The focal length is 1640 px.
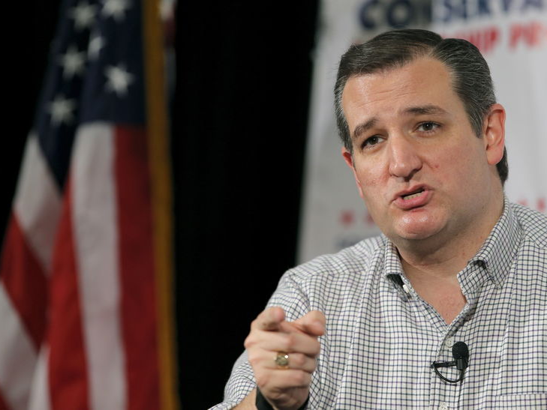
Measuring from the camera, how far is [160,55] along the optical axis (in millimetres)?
6733

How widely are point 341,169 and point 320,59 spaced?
1.34 ft

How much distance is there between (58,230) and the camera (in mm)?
6623

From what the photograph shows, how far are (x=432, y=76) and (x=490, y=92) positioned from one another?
245 mm

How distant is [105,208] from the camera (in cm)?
648

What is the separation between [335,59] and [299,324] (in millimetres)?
3049

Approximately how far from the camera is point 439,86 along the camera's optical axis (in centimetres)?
367

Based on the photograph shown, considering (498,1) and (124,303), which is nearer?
(498,1)

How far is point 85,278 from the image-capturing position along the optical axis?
638 cm

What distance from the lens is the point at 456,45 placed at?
12.5 feet

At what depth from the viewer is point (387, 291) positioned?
147 inches

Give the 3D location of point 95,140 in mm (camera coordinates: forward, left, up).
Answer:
(6536, 708, 257)

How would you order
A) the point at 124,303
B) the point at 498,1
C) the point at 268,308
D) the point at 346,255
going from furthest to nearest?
1. the point at 124,303
2. the point at 498,1
3. the point at 346,255
4. the point at 268,308

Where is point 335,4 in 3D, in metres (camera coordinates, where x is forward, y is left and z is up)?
(6.04, -0.23, 0.74)

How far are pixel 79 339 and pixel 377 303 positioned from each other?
9.08 feet

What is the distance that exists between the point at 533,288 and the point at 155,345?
3.08 m

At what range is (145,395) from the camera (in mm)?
6308

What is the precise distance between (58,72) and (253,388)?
3.58 metres

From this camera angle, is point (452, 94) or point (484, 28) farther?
point (484, 28)

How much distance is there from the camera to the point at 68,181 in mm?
6583

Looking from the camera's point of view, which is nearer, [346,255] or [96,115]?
[346,255]

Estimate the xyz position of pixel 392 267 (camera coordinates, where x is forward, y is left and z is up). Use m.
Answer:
(3.73, -0.27, -0.14)

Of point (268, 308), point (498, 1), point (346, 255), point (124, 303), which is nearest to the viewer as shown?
point (268, 308)
